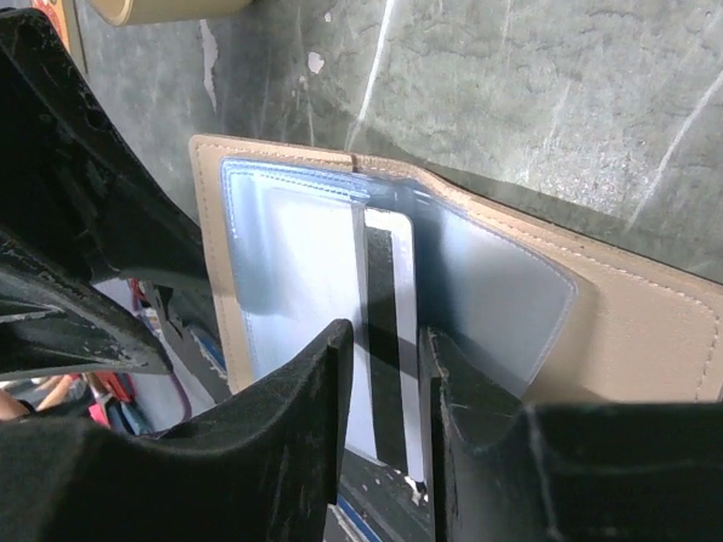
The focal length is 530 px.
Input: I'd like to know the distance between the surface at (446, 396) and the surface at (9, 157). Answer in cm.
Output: 18.8 cm
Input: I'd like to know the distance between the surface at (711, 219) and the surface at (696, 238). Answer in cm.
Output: 0.4 cm
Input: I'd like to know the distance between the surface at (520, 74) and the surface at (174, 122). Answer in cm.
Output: 22.6 cm
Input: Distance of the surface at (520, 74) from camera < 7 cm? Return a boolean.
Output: false
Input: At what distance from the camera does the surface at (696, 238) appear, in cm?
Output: 8.4 cm
